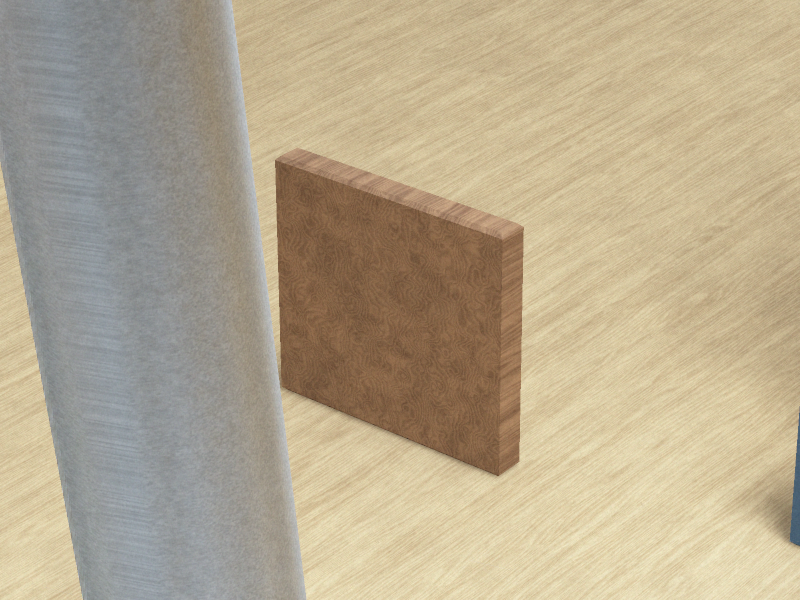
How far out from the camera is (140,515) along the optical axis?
0.632 meters

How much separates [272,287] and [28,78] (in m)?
2.278

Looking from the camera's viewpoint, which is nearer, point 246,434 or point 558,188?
point 246,434

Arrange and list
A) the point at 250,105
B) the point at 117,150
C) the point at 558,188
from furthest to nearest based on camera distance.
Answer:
the point at 250,105, the point at 558,188, the point at 117,150

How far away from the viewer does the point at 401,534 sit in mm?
2426

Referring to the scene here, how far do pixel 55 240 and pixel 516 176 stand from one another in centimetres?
250.1

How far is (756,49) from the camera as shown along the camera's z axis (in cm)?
340.3

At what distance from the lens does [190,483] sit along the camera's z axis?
0.627 meters

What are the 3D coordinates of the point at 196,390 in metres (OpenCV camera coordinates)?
(-0.046, 0.020, 0.614)

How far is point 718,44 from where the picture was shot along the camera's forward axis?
341.8 cm

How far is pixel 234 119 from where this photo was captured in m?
0.591

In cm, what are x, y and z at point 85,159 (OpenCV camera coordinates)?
(-6.6, -3.0, 57.5)

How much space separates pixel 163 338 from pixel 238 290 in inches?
0.82

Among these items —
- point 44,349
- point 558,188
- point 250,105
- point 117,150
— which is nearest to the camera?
point 117,150

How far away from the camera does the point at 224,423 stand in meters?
0.623

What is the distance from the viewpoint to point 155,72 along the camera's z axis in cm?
56.6

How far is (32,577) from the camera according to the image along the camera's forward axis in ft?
7.770

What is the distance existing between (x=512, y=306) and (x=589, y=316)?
36.1cm

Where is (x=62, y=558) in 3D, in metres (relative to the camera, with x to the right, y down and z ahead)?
(-0.297, 0.228, 2.394)

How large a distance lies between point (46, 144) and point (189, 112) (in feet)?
0.102

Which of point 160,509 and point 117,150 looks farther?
point 160,509

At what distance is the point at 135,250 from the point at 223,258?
2.2 cm
